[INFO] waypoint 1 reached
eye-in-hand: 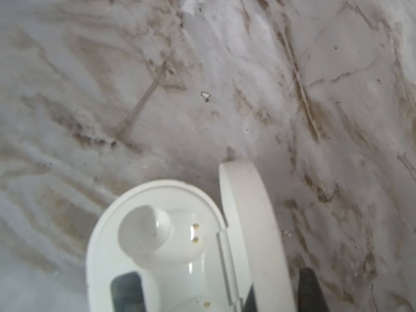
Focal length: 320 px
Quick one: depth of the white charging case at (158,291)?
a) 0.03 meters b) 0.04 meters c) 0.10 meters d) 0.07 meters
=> c)
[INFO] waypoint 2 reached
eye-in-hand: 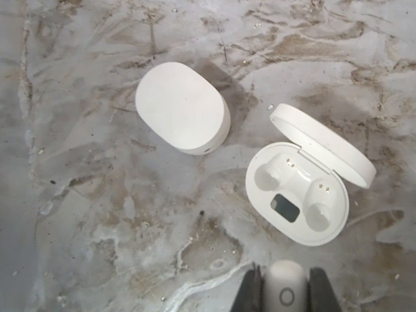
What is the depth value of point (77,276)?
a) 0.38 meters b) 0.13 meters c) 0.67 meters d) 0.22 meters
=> d)
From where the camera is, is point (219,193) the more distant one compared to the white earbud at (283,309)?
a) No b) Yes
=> b)
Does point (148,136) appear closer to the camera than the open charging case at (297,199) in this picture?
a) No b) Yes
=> a)
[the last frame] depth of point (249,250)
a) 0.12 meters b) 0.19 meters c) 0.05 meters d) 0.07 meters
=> b)
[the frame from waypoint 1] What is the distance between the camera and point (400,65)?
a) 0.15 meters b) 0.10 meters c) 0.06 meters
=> a)
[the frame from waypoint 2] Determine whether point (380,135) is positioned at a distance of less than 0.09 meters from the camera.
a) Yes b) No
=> b)
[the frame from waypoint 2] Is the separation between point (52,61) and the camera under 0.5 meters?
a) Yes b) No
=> a)
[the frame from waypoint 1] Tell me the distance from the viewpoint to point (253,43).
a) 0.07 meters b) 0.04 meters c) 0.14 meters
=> c)
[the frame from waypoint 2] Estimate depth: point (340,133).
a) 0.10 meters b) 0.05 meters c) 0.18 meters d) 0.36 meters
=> c)
